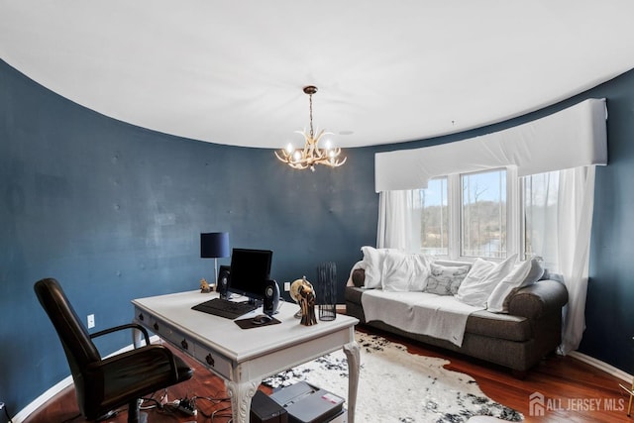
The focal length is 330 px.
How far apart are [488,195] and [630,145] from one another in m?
1.45

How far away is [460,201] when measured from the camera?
14.1 ft

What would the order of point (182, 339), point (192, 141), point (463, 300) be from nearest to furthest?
point (182, 339)
point (463, 300)
point (192, 141)

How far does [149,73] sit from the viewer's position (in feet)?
7.96

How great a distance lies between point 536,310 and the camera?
2727 millimetres

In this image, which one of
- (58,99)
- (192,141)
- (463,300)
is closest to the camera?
(58,99)

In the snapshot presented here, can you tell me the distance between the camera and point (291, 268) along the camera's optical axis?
4.93 meters

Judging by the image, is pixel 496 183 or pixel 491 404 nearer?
pixel 491 404

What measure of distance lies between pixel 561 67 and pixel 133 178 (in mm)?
4097

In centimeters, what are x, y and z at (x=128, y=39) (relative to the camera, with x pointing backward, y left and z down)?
(-197, 113, -103)

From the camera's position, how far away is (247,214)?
4.70 m

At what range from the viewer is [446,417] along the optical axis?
2244mm

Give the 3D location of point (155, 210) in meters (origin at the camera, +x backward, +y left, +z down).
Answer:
(-3.82, 1.88, -0.01)

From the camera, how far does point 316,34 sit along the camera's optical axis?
77.6 inches

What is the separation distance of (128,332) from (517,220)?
448 cm

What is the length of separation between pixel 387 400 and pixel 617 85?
3202 mm

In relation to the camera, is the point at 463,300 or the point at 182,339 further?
the point at 463,300

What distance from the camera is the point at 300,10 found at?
1754 millimetres

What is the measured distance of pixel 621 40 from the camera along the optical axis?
84.5 inches

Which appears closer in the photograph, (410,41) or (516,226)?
(410,41)

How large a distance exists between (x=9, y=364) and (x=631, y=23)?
4.51m

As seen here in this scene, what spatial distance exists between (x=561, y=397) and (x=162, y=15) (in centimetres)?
367

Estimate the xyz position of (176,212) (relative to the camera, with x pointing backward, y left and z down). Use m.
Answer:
(-4.05, 1.73, 0.01)
